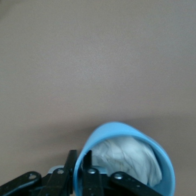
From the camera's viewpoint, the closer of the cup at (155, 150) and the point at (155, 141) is the cup at (155, 150).
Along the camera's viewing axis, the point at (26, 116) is 22 cm out.
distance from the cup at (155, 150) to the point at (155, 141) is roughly 7 cm
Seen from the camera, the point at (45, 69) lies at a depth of 22 cm.
